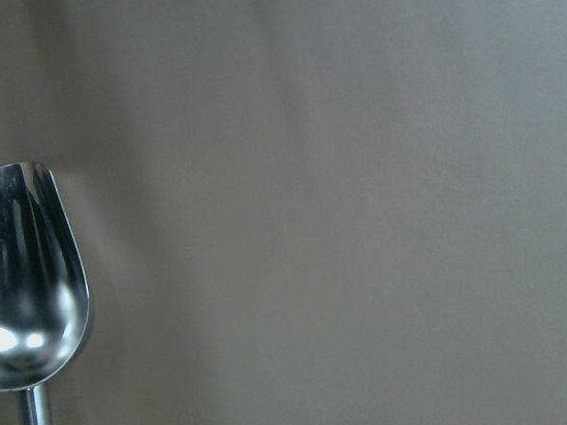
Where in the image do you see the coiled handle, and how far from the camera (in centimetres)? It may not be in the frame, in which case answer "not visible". not visible
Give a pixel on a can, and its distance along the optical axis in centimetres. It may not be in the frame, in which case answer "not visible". not visible
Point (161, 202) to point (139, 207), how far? 1.5 cm
